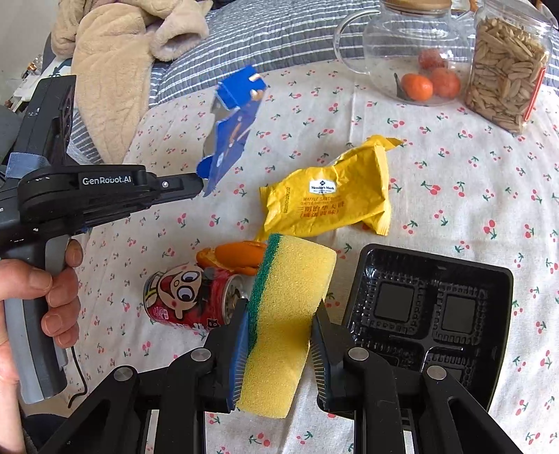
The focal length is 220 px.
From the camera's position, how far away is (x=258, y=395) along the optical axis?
0.10 m

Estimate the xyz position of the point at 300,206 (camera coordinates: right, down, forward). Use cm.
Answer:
(1.8, -2.6, 21.0)

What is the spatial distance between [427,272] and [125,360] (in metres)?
0.37

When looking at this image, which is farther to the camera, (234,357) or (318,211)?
(318,211)

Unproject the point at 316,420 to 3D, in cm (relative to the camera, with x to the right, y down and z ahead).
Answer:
(3.0, 15.6, 15.4)

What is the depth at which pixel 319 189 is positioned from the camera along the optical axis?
0.21 m

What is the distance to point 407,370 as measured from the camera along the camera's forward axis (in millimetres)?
64

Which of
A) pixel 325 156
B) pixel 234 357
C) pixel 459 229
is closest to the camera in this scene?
pixel 234 357

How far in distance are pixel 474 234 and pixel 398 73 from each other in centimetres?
19.1

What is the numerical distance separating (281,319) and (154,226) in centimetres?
28.1

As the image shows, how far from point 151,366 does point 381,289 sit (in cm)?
27.5

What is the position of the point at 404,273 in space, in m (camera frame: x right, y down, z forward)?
(0.091, 0.029, 0.157)

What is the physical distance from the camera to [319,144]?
0.25 m

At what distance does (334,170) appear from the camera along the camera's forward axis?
0.670 ft

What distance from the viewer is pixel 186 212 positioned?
0.29m

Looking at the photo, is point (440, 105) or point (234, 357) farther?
point (440, 105)

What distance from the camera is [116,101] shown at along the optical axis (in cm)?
39.9

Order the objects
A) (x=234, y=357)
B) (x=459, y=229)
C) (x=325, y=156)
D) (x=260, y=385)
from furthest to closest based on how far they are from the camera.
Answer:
1. (x=325, y=156)
2. (x=459, y=229)
3. (x=260, y=385)
4. (x=234, y=357)

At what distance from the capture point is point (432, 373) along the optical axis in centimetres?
5.8

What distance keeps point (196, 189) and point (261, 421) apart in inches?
8.97

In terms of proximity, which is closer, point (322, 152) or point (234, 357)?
point (234, 357)

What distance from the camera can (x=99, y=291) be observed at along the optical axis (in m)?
0.32
